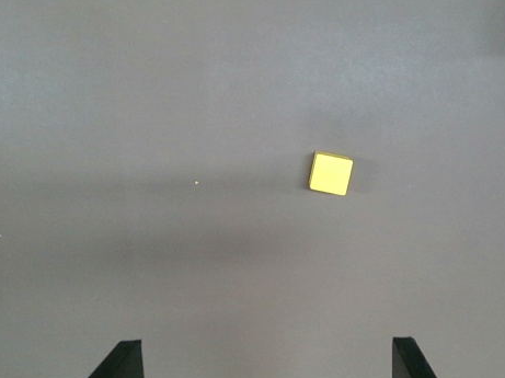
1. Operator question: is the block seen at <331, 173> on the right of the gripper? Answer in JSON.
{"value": true}
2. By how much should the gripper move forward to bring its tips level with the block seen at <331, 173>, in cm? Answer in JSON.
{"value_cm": 41.3}
